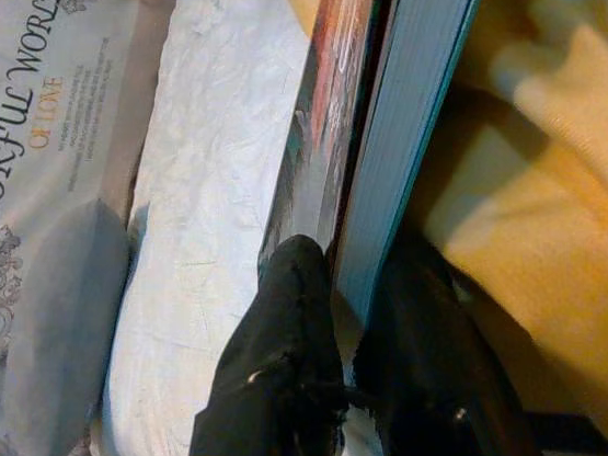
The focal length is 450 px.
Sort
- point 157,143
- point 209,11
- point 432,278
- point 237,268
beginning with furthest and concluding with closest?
point 157,143
point 209,11
point 237,268
point 432,278

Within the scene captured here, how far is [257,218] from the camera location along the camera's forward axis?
0.882 feet

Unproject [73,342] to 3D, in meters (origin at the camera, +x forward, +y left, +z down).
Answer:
(0.688, 0.357, 0.177)

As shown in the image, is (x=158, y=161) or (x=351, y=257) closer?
(x=351, y=257)

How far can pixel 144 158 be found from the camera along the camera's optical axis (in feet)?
3.02

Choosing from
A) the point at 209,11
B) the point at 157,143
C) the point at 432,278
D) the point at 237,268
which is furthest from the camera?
the point at 157,143

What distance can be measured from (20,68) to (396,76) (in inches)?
46.79

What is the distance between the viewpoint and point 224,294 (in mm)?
292

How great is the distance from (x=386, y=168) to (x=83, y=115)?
1083 millimetres

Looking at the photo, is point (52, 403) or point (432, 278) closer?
point (432, 278)

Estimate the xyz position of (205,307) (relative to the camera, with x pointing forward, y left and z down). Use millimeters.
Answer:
(322, 72, 58)

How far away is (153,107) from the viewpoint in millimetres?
986

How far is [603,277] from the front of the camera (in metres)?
0.07

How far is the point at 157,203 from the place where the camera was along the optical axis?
62.8 centimetres

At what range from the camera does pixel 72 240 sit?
27.25 inches

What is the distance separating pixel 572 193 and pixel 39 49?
1.22 metres

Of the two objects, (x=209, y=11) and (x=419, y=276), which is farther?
(x=209, y=11)

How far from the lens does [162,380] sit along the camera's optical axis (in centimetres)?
40.1

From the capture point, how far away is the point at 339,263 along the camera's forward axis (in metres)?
0.08

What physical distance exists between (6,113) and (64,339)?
579 millimetres

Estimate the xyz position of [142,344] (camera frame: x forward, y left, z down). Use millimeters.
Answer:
(500, 182, 131)

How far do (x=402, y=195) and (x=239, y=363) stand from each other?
36 millimetres

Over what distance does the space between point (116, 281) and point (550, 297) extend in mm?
755
